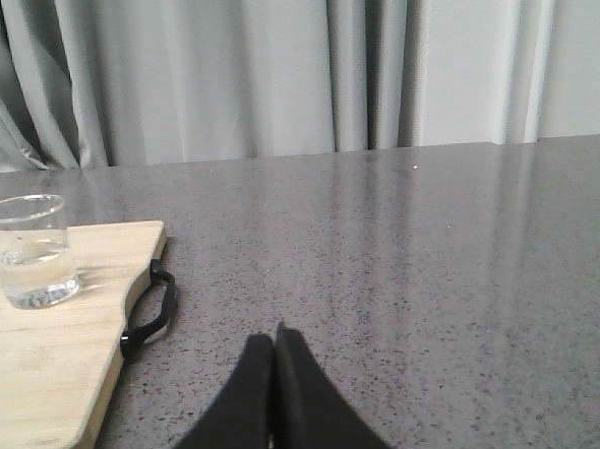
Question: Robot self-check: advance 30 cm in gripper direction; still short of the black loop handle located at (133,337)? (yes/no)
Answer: No

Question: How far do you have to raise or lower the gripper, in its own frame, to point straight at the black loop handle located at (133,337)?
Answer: 8.8 cm down

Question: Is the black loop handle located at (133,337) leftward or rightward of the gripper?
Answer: Left

